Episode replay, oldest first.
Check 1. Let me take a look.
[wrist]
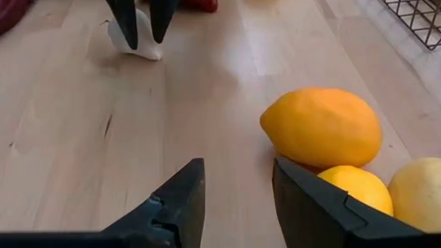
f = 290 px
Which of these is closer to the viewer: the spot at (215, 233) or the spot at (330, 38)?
spot at (215, 233)
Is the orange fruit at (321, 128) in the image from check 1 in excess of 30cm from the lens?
no
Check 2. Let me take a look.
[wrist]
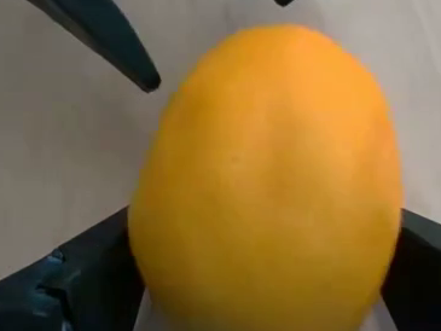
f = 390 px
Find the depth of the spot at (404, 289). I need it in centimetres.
8.6
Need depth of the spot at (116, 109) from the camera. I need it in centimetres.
14.0
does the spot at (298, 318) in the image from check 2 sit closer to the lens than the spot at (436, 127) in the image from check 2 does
yes
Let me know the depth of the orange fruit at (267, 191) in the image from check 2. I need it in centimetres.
6.9
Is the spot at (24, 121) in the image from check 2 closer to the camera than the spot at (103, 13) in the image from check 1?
yes
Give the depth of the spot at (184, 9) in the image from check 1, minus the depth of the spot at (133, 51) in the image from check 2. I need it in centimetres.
28.5
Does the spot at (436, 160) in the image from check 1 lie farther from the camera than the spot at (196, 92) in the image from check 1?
no
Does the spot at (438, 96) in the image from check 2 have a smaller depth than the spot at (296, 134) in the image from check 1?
yes
